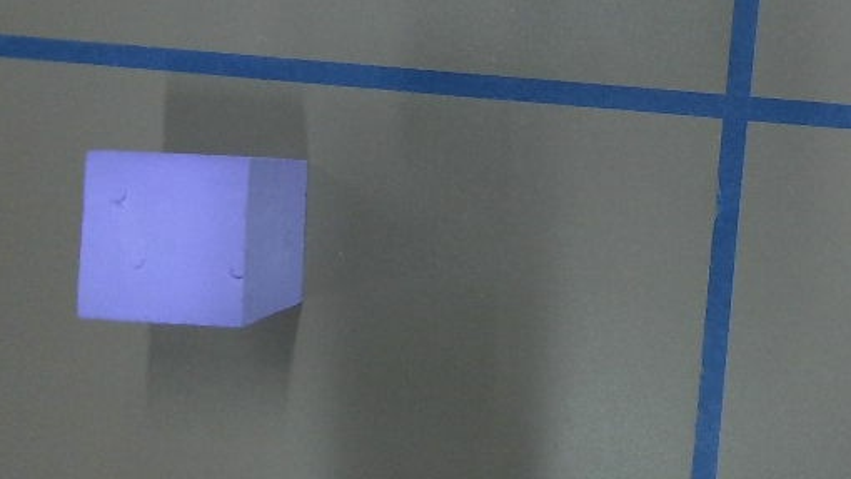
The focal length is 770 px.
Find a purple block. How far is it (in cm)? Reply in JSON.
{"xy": [192, 237], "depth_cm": 27.8}
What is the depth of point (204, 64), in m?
0.343
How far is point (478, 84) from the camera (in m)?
0.335
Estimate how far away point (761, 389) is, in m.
0.326
